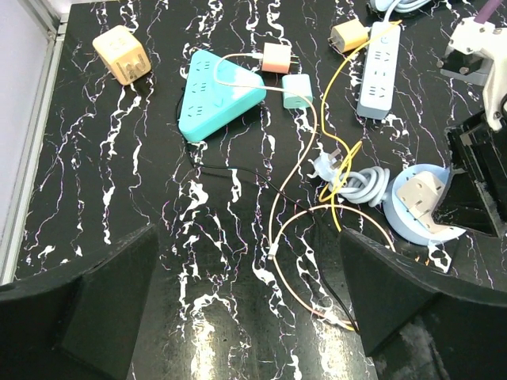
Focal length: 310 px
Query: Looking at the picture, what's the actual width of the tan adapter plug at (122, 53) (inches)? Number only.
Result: 2.4
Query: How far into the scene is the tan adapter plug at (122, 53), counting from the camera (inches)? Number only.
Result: 17.7
